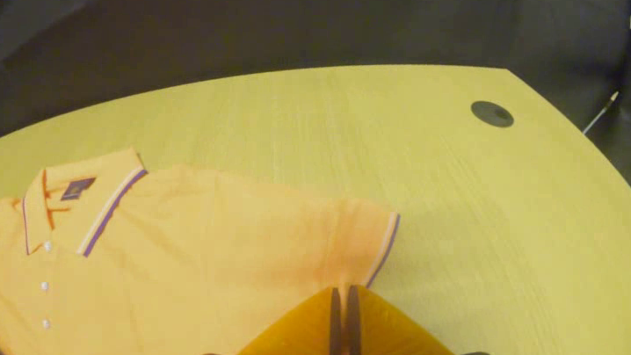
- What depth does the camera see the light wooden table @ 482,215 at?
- Around 178 millimeters.
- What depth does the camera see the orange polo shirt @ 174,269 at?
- Around 163 millimeters.
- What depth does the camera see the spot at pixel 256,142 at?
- Around 248 millimeters.
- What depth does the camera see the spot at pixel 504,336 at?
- Around 113 millimeters.
